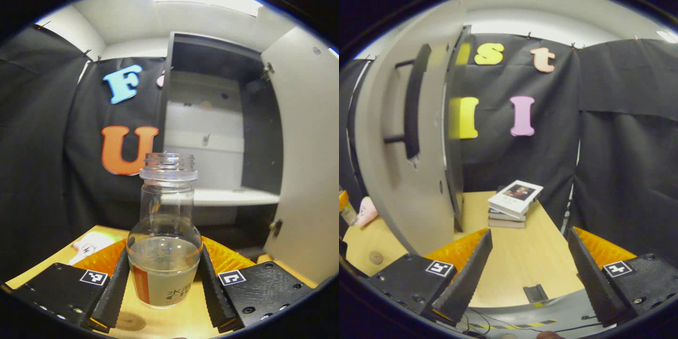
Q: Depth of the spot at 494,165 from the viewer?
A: about 890 mm
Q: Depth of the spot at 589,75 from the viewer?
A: about 639 mm
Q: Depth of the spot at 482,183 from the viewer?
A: about 919 mm
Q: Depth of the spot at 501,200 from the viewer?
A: about 592 mm
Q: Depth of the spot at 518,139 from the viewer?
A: about 853 mm
